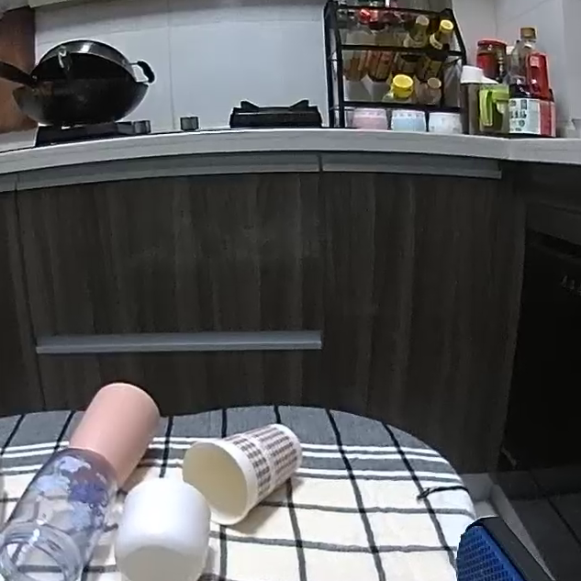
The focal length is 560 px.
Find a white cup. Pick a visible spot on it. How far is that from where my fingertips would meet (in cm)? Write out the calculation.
Where the fingertips would meet: at (226, 519), depth ~ 12.9 cm
White cup: at (161, 544), depth ~ 35.9 cm
Ahead = object depth - fingertip depth = 35.9 - 12.9 = 23.0 cm
Right of the fingertips ~ -4.1 cm
Down from the fingertips ~ 8.3 cm
Total distance = sqrt(ahead**2 + right**2 + down**2) = sqrt(23.0**2 + (-4.1)**2 + 8.3**2) = 24.8 cm
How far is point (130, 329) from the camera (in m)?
1.119
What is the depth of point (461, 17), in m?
1.198
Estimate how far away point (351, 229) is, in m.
1.014
